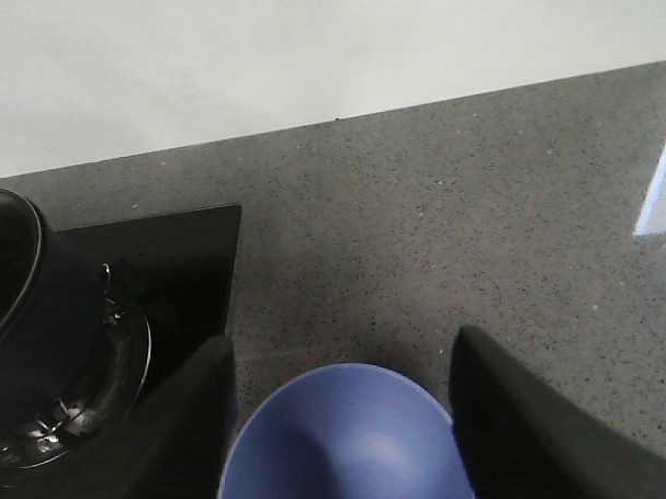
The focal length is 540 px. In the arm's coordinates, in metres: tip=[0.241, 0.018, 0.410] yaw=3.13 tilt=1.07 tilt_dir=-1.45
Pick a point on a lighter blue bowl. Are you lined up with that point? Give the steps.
Lighter blue bowl: pixel (347, 439)
Going straight down, the gripper lands: below the image
Gap right in the image ≈ -0.065 m
Gap up in the image ≈ 0.074 m
Image right, in the arm's axes = (cos(yaw), sin(yaw)) = (cos(3.13), sin(3.13)) = (-1.000, 0.012)
Image up, in the arm's axes = (-sin(yaw), cos(yaw)) = (-0.012, -1.000)
Move = gap right · image right + gap up · image up = -0.065 · (-1.000, 0.012) + 0.074 · (-0.012, -1.000) = (0.064, -0.075) m
Target = tip + move = (0.241, 0.018) + (0.064, -0.075) = (0.305, -0.057) m
Distance to move = √(0.064² + (-0.075)²) = 0.099 m
Lined up (within 0.02 m)? 0.099 ≥ 0.02, so no
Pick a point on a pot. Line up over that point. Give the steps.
Pot: pixel (34, 291)
Going straight down, the gripper lands: below the image
Gap right in the image ≈ -0.235 m
Gap up in the image ≈ 0.143 m
Image right, in the arm's axes = (cos(yaw), sin(yaw)) = (cos(3.13), sin(3.13)) = (-1.000, 0.012)
Image up, in the arm's axes = (-sin(yaw), cos(yaw)) = (-0.012, -1.000)
Move = gap right · image right + gap up · image up = -0.235 · (-1.000, 0.012) + 0.143 · (-0.012, -1.000) = (0.233, -0.146) m
Target = tip + move = (0.241, 0.018) + (0.233, -0.146) = (0.474, -0.128) m
Distance to move = √(0.233² + (-0.146)²) = 0.275 m
Lined up before moving (within 0.02 m)? 0.275 ≥ 0.02, so no
